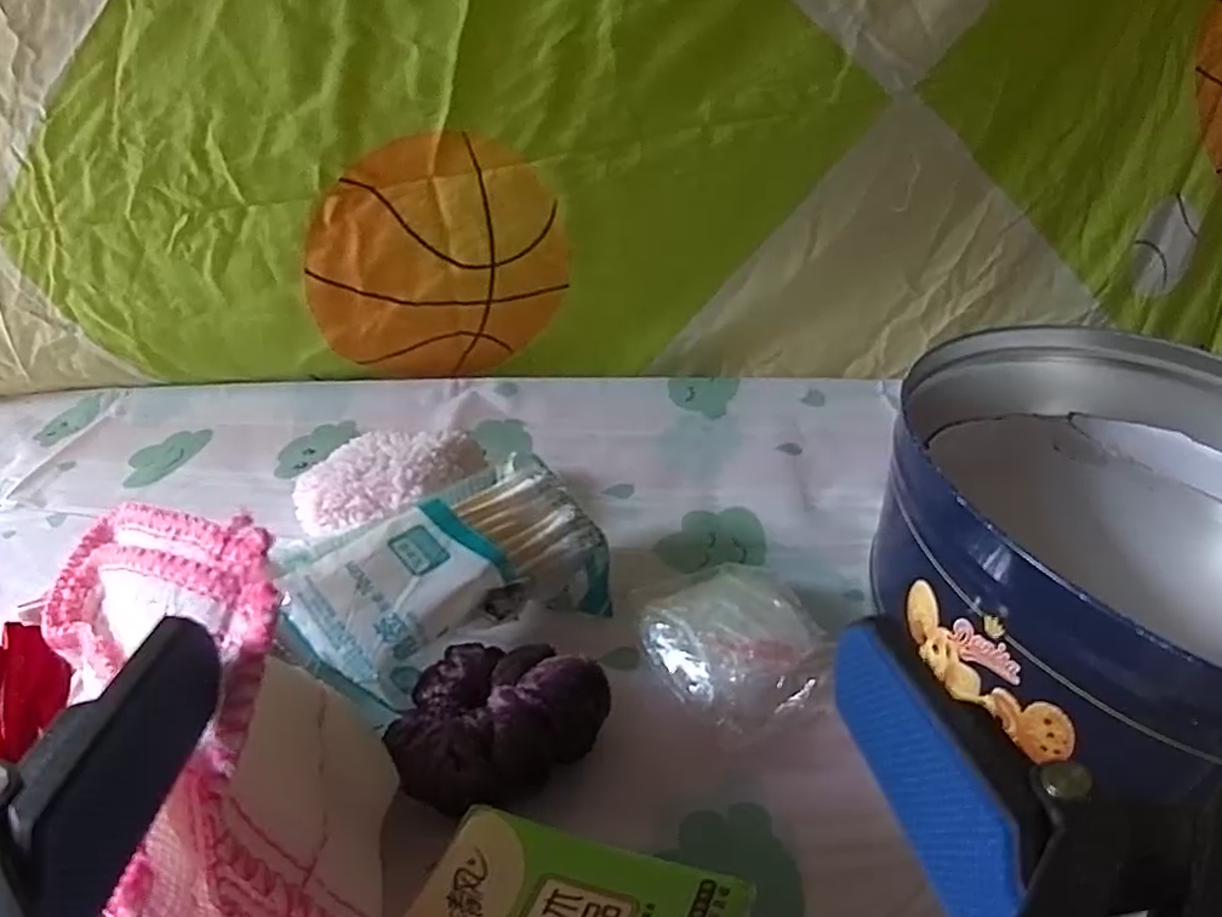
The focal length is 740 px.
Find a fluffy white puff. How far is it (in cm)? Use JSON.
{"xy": [376, 480], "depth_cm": 28.5}
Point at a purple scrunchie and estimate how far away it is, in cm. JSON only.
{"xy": [497, 717], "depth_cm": 18.0}
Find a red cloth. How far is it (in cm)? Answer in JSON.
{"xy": [18, 693], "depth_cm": 15.9}
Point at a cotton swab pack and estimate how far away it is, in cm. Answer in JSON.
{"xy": [461, 565], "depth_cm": 22.4}
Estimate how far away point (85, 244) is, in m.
0.40
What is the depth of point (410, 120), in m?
0.35
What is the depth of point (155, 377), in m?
0.46
